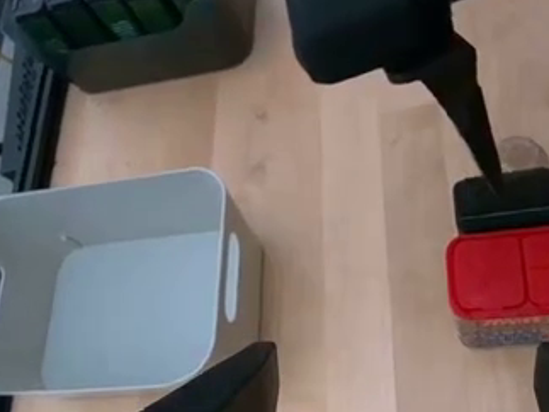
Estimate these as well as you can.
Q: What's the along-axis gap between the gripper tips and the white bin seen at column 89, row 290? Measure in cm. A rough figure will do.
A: roughly 31 centimeters
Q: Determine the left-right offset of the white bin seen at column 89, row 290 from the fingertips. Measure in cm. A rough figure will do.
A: left by 22 centimeters
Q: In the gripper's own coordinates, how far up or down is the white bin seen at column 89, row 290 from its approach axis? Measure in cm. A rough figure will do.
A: down by 10 centimeters
